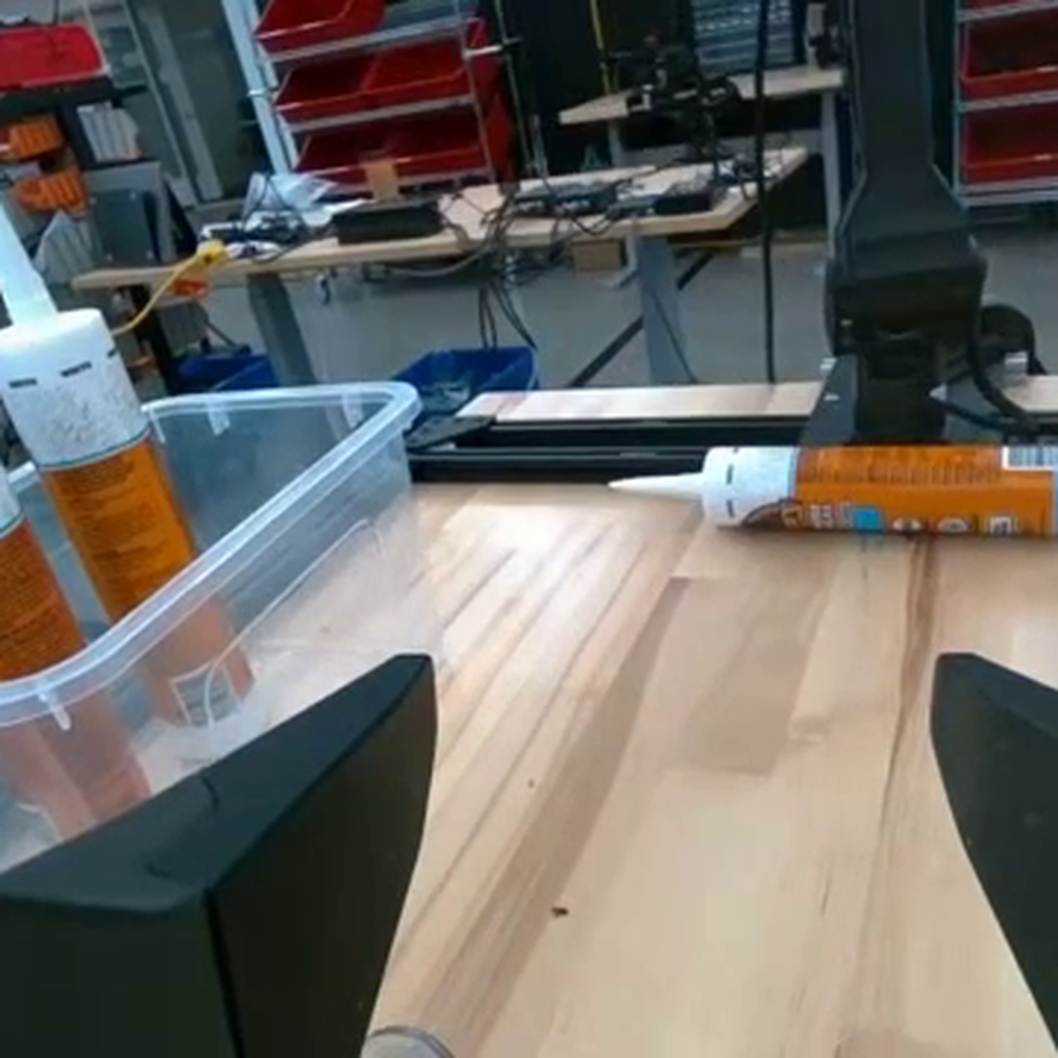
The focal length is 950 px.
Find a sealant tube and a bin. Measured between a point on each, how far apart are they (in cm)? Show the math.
Sealant tube: pixel (965, 489), depth ≈ 50.9 cm
Bin: pixel (274, 539), depth ≈ 34.6 cm
Gap across the image ≈ 31.5 cm
Depth gap = 50.9 - 34.6 = 16.3 cm
Straight-line distance = sqrt(gap across the image^2 + depth gap^2) = sqrt(31.5^2 + 16.3^2) = 35.5 cm
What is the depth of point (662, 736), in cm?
43.4
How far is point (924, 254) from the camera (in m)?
0.532
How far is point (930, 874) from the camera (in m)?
0.344
